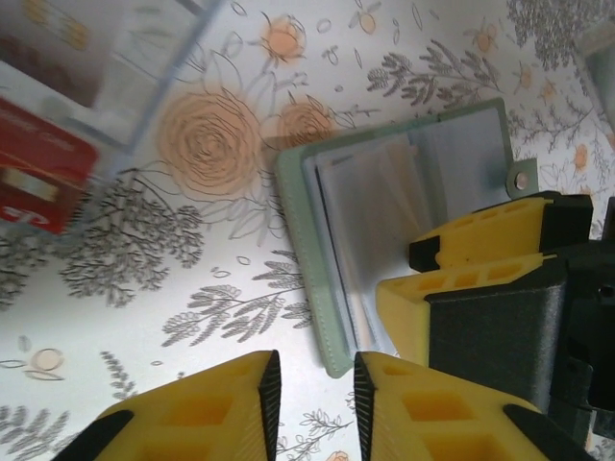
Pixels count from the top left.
**Question:** Q: in the gripper's frame, how should the end effector translate to align with the red card near x=43, y=178, in cm?
**Answer:** Left by 6.6 centimeters, up by 4.4 centimeters

**Question:** How far forward must the end effector still travel before its fingertips draw level with the red card near x=43, y=178, in cm?
**Answer:** About 1.6 centimeters

**Question:** Compute the depth of the card holder near x=317, y=279 in camera coordinates. Measure in cm.
**Answer:** About 16.0 centimeters

